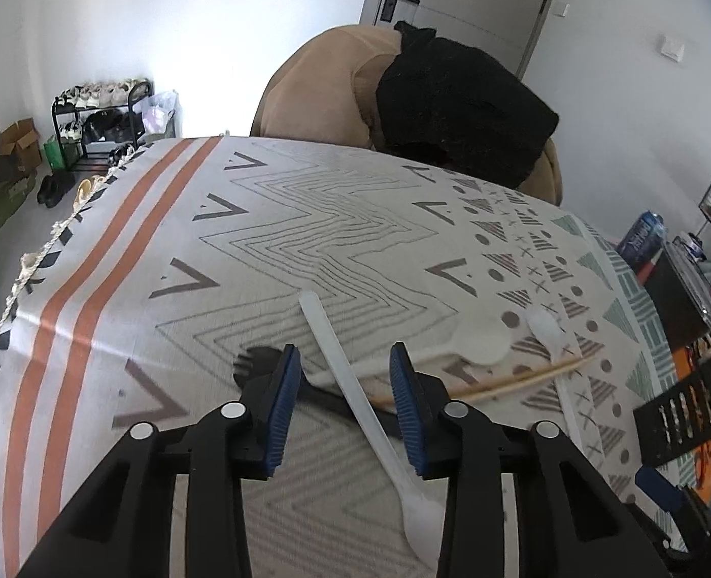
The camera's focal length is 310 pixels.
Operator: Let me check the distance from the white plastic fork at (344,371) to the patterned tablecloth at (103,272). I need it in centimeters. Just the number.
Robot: 17.9
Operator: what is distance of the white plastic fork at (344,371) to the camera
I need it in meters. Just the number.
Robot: 0.171
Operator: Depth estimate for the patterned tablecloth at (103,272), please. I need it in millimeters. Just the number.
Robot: 166
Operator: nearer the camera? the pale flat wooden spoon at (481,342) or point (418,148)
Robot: pale flat wooden spoon at (481,342)
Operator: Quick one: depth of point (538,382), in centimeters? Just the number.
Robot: 20.0
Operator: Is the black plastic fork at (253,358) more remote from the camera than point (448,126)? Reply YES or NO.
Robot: NO
